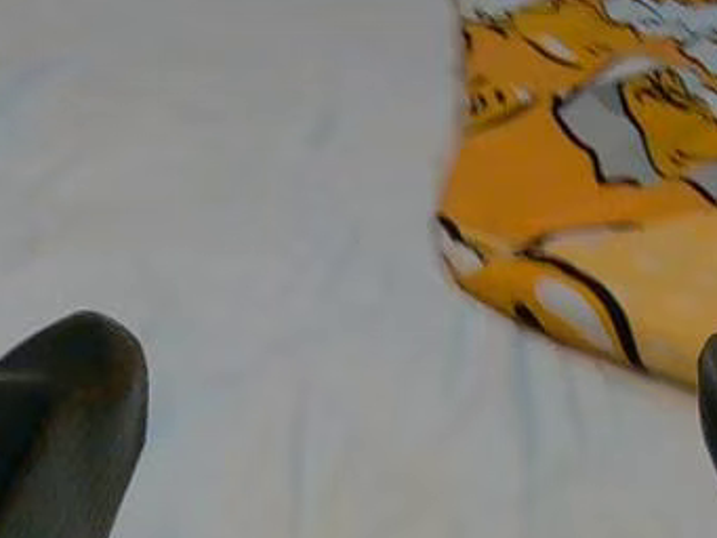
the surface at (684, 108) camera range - 579mm
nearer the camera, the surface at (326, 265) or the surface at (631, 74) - the surface at (326, 265)
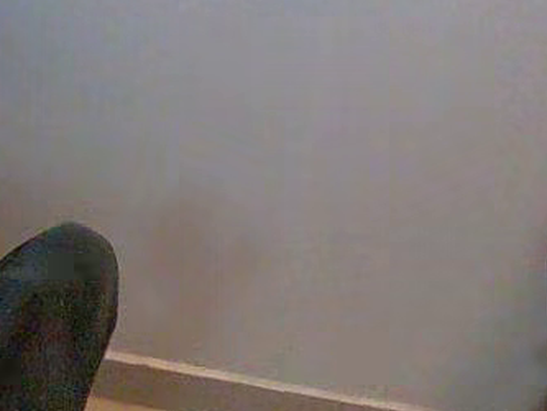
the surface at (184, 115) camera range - 650mm
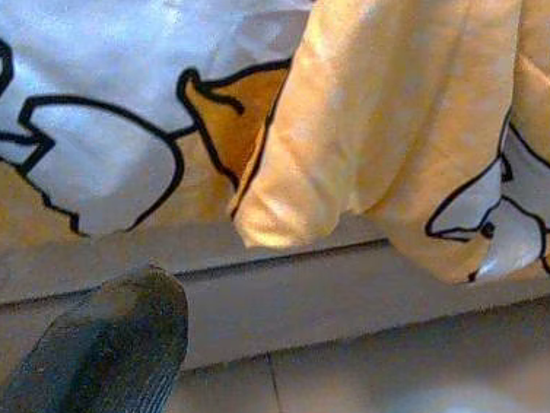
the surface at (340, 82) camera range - 293mm
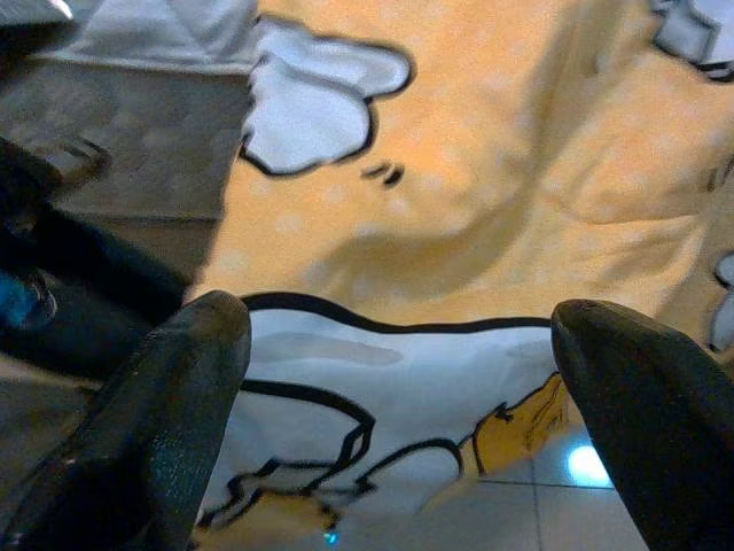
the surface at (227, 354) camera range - 90mm
